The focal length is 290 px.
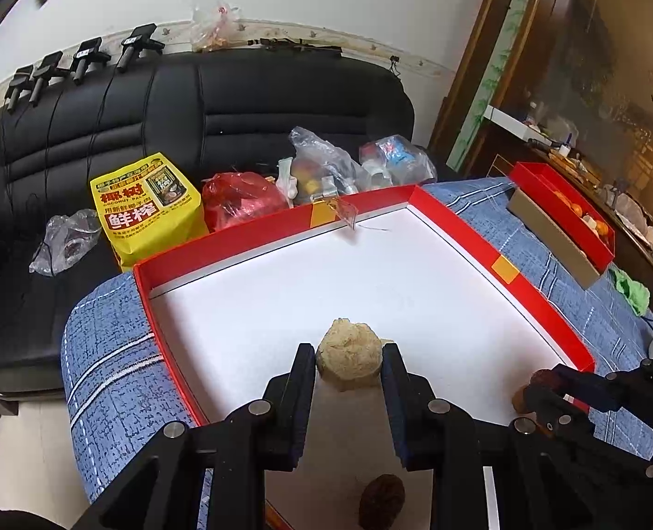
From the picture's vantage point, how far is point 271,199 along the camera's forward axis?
0.66 m

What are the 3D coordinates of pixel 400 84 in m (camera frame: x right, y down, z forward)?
(0.298, -0.771, 1.008)

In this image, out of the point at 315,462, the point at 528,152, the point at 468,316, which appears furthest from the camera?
the point at 528,152

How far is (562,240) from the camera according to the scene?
0.33 meters

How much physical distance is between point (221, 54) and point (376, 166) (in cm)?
67.9

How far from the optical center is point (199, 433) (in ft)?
0.22

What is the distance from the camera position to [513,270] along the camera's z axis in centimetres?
22.2

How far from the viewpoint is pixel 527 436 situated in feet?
0.17

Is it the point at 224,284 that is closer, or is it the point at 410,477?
the point at 410,477

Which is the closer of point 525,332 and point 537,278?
point 525,332

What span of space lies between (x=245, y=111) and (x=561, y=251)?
0.94 m

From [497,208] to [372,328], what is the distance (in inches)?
14.05

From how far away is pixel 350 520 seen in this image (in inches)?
3.54

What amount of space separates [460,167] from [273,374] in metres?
1.38

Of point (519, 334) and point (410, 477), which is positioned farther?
point (519, 334)

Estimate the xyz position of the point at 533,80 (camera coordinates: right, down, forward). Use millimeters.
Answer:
(867, -818, 792)

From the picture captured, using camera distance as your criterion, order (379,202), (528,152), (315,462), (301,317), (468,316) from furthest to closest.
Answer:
1. (528,152)
2. (379,202)
3. (468,316)
4. (301,317)
5. (315,462)

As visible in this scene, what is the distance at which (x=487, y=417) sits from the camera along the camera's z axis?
0.14m

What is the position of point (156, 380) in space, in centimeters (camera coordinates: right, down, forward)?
(-8.4, 5.5, 11.3)

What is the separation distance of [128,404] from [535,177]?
54.9 centimetres

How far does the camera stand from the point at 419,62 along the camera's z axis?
113.1 cm

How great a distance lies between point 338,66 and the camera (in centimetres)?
90.3

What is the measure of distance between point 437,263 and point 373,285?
0.250 feet
